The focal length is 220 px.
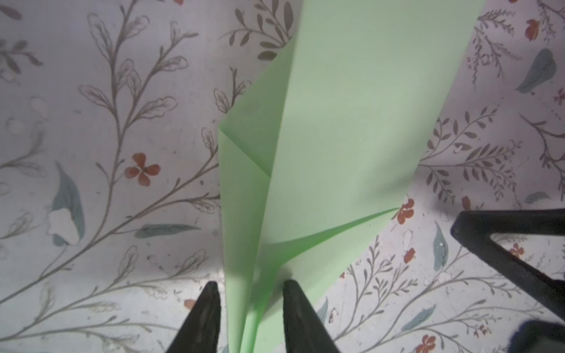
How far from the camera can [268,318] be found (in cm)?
10.2

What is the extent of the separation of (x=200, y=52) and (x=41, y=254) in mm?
110

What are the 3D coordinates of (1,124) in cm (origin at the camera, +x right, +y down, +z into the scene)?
(-11.3, -1.9, 7.5)

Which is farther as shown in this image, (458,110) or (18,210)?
(458,110)

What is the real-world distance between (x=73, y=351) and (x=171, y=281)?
54 millimetres

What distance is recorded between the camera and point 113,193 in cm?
9.2

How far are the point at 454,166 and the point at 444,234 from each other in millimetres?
41

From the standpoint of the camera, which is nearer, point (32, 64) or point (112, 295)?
point (32, 64)

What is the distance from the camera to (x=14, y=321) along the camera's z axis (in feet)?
0.289

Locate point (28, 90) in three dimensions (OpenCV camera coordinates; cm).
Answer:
(-10.2, -3.2, 7.6)

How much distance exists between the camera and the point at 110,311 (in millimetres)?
101

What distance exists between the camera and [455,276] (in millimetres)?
169

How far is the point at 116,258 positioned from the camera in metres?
0.097

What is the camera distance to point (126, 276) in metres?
0.100

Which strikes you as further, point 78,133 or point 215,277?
point 215,277

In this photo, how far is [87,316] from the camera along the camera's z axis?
9.8 cm

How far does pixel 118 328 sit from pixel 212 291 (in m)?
0.063
